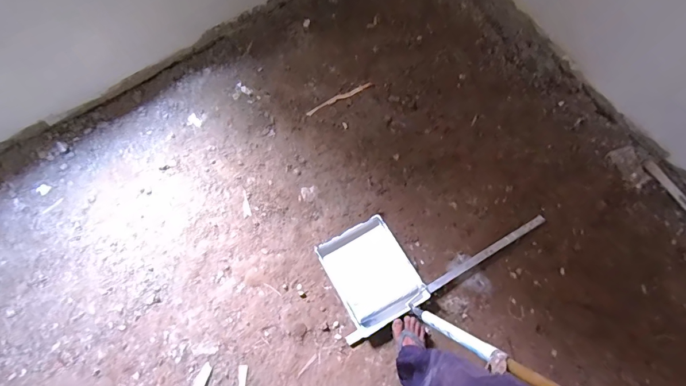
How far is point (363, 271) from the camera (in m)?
1.39
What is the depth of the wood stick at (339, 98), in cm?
171.6
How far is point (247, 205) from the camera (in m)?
1.52
